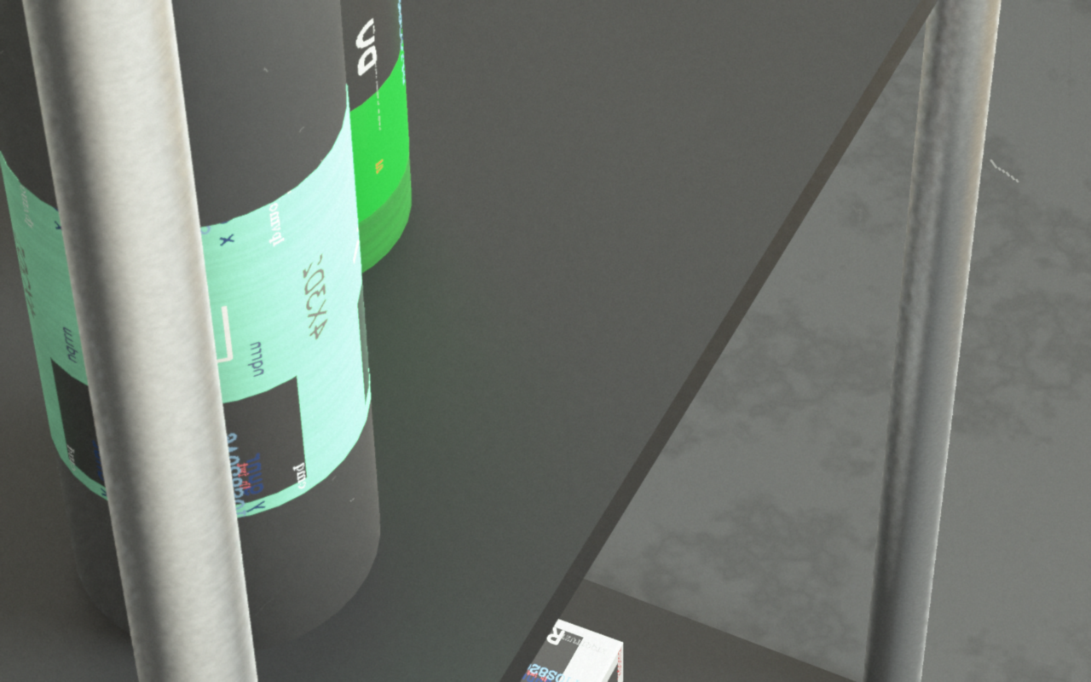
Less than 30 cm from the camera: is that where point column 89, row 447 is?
no
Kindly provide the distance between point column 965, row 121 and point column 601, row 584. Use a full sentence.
Measured in 3D, the distance from point column 965, row 121 to point column 601, row 584 is 27.6 cm.
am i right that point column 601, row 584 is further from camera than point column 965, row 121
yes
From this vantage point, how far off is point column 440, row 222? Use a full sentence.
From where the picture was taken, point column 440, row 222 is about 71.1 cm away.
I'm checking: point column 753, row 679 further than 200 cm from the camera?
no
